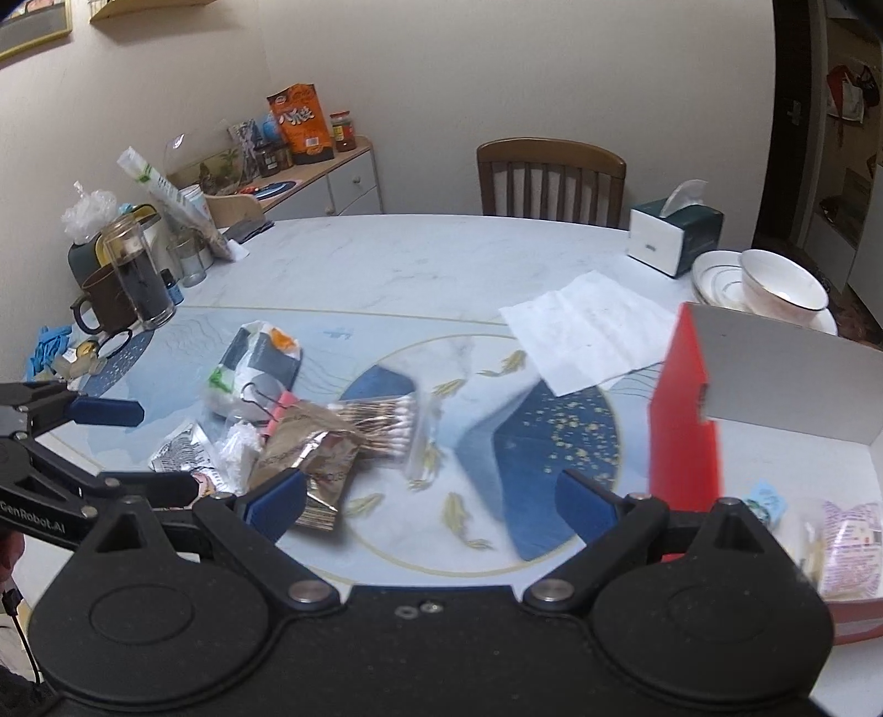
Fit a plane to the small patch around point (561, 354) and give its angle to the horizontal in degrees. 2
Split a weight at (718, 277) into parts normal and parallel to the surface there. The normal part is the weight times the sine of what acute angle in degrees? 72
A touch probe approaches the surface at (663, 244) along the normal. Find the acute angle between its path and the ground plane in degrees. 1
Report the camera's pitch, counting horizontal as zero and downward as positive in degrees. 40
